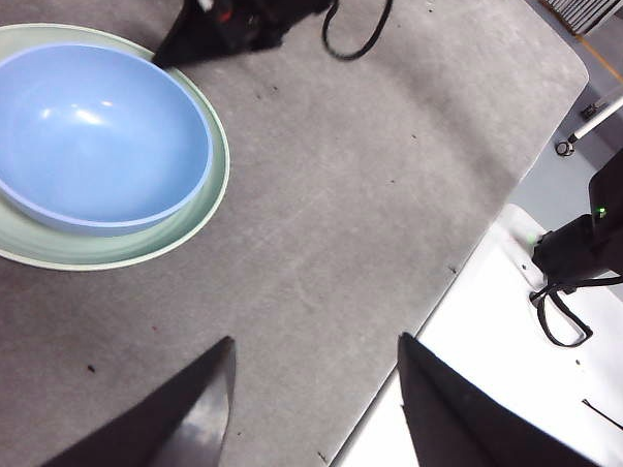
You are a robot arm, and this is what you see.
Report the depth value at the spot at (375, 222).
About 43.9 centimeters
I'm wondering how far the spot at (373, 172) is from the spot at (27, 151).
About 29.4 centimeters
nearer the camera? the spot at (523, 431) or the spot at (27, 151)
The spot at (523, 431)
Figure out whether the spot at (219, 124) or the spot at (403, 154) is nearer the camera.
The spot at (219, 124)
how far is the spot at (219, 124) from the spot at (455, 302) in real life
About 26.3 centimeters
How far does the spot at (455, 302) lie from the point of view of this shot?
About 43.5 centimeters
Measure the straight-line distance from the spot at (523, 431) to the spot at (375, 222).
About 36.6 centimeters
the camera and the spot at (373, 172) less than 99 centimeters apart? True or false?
True
